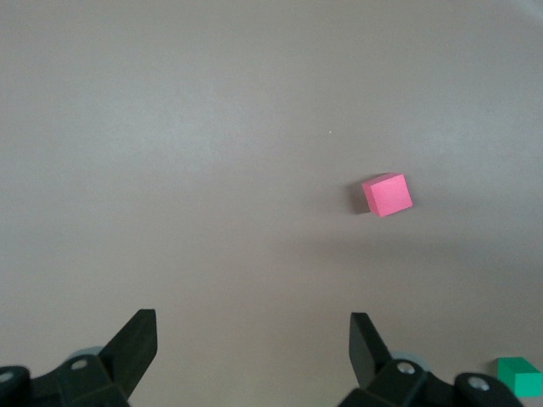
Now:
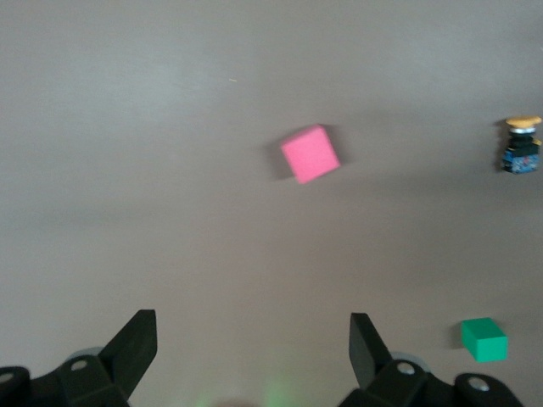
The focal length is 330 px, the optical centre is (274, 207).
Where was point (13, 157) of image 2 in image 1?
[138, 171]
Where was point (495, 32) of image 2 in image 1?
[530, 120]
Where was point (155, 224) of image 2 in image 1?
[244, 241]
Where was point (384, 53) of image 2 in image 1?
[447, 126]
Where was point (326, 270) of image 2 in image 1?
[383, 297]
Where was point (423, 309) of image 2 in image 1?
[464, 342]
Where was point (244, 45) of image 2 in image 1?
[343, 107]
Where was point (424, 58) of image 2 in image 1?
[477, 132]
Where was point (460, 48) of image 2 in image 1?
[503, 128]
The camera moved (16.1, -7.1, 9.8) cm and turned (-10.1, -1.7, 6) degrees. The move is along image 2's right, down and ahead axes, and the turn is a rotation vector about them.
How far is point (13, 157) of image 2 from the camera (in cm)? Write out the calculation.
Match in image 1: (138, 171)
Lens distortion: small
With the camera's turn undone = (138, 171) rotated by (10.1, 1.7, -6) degrees = (139, 126)
Shift in x = 139 - 13 = 126 px
Pixels from centre = 139 - 274 = -135 px
Depth = (focal length · move right - pixels from centre · move ahead) / shift = (330 · 16.1 - (-135) · 9.8) / 126 = (5313 - (-1323)) / 126 = 6636 / 126 = 52.7 cm
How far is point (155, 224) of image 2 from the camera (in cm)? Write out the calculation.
Match in image 1: (244, 241)
Lens distortion: small
With the camera's turn undone = (244, 241) rotated by (10.1, 1.7, -6) degrees = (255, 185)
Shift in x = 255 - 155 = 100 px
Pixels from centre = 255 - 274 = -19 px
Depth = (focal length · move right - pixels from centre · move ahead) / shift = (330 · 16.1 - (-19) · 9.8) / 100 = (5313 - (-186.2)) / 100 = 5499.2 / 100 = 55.0 cm
